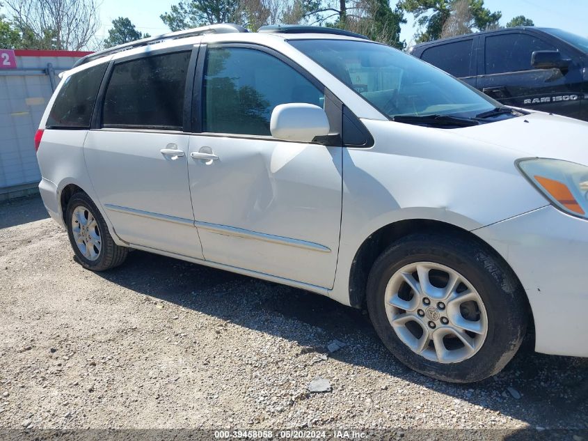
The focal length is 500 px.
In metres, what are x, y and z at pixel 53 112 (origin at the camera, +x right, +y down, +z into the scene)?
(-2.19, -0.98, 4.57)

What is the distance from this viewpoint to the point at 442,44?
22.2ft

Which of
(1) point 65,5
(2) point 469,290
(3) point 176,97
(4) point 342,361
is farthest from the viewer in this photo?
(1) point 65,5

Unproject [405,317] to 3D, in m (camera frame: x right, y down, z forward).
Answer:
(0.58, 0.51, 2.62)

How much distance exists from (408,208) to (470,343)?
73 centimetres

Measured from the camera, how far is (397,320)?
2.65 metres

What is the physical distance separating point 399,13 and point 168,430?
1151 inches

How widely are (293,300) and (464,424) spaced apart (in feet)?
5.24

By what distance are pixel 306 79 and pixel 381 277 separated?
1.21 m

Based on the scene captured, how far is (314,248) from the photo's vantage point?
9.30 ft

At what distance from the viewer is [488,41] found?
20.6 feet

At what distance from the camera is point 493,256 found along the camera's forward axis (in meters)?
2.30

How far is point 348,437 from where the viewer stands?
7.41 feet

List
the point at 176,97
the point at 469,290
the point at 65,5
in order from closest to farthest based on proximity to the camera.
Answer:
the point at 469,290 → the point at 176,97 → the point at 65,5

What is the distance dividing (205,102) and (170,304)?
4.94ft

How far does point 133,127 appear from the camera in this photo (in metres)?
3.75

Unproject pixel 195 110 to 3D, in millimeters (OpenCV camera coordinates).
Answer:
(-654, -733, 3336)

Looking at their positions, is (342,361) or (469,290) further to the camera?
(342,361)

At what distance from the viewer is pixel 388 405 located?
96.0 inches

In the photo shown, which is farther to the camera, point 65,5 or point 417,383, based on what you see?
point 65,5

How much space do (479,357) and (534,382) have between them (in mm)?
366

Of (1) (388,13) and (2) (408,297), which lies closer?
(2) (408,297)

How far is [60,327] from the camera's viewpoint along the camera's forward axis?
350 centimetres
